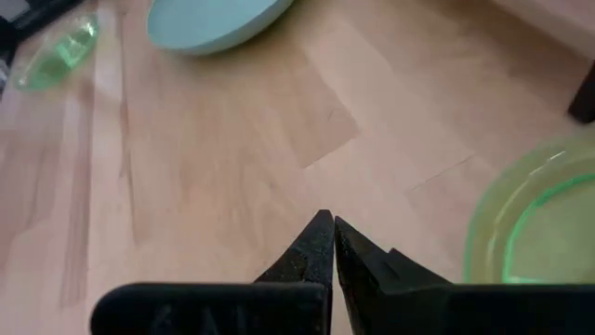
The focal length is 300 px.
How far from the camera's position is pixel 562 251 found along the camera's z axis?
5.25 inches

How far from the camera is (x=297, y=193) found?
19.8 cm

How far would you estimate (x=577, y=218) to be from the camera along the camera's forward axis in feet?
0.45

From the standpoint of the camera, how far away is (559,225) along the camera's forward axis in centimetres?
13.8

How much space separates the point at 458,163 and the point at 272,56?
0.18 meters

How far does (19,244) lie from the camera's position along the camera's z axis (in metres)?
0.28

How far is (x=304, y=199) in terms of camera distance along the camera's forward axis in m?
0.19

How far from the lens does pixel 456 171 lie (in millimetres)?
168

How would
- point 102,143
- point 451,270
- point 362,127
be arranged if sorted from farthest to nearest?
point 102,143
point 362,127
point 451,270

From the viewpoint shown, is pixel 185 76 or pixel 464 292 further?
pixel 185 76

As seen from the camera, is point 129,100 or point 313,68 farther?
point 129,100

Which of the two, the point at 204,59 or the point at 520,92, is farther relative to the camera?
the point at 204,59

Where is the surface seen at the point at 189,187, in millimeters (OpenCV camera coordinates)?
(-85, 14, 234)

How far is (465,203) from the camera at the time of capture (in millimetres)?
159

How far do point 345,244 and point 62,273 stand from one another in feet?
0.87

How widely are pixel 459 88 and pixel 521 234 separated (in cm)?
9.5

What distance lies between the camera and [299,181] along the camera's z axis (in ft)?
0.66

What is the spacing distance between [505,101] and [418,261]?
108mm

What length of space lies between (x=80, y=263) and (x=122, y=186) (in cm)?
6.8

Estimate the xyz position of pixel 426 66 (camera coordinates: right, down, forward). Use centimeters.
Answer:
(8.9, -7.1, 20.8)

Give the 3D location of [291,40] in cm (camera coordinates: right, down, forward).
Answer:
(-0.6, -11.7, 27.3)

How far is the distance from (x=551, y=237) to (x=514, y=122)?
6.6 cm

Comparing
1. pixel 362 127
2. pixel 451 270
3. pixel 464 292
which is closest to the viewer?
pixel 464 292
